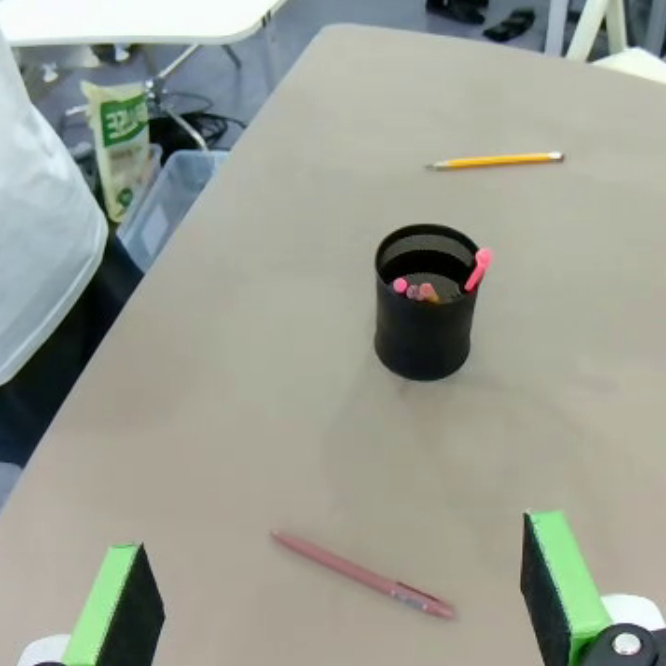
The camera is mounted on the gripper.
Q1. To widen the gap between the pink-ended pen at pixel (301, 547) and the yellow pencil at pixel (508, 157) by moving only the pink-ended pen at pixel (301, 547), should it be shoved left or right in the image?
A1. left

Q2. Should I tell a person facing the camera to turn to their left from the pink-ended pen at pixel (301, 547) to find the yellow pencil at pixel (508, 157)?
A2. yes

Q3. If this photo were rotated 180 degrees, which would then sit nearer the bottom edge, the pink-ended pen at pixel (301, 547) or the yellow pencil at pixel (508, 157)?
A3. the yellow pencil

